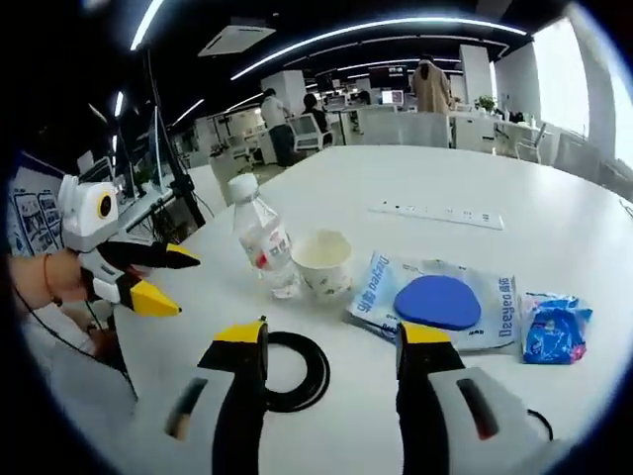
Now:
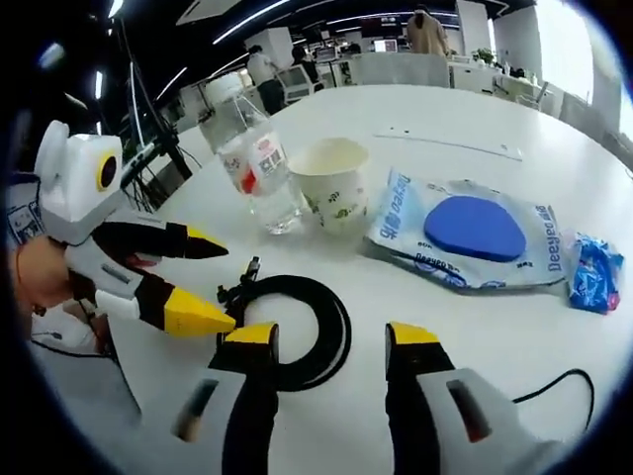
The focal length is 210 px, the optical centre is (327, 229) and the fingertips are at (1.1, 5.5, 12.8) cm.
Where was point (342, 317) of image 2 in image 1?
[324, 365]
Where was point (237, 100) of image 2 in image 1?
[254, 201]
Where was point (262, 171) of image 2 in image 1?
[272, 255]
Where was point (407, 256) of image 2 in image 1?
[376, 325]
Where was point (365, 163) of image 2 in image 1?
[349, 258]
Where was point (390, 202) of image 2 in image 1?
[368, 282]
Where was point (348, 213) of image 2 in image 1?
[334, 291]
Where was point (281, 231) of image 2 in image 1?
[284, 295]
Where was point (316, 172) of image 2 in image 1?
[311, 265]
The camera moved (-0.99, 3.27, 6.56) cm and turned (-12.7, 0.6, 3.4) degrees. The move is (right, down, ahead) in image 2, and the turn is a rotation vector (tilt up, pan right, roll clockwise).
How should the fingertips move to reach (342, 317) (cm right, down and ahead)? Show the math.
In image 1: (324, 365)
Lens distortion: large, but it mostly cancels out here
Without the rotation = (324, 365) rotated by (12.7, -0.6, -3.4) degrees = (328, 306)
Shift in x = 328 - 342 = -14 px
Pixels from centre = 328 - 327 = 1 px
Depth = (focal length · move right - pixels from centre · move ahead) / shift = (210 · (-0.99) - 1 · 6.56) / (-14) = (-207.9 - 6.56) / (-14) = -214.46 / (-14) = 15.3 cm
Right of the camera ≈ 1.2 cm
Down from the camera ≈ 6.9 cm
From the fingertips = (right, down, depth) - fingertips = (1.2, 6.9, 15.3) - (1.1, 5.5, 12.8) = (0.1, 1.4, 2.5) cm
Between the fingers? no
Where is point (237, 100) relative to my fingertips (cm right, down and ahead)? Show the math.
In image 1: (254, 201)
Lens distortion: too large to triangulate
Depth ≈ 14.0 cm
Right of the camera ≈ -7.6 cm
Down from the camera ≈ -10.9 cm
From the fingertips = (right, down, depth) - fingertips = (-7.6, -10.9, 14.0) - (1.1, 5.5, 12.8) = (-8.7, -16.4, 1.2) cm
Between the fingers? no
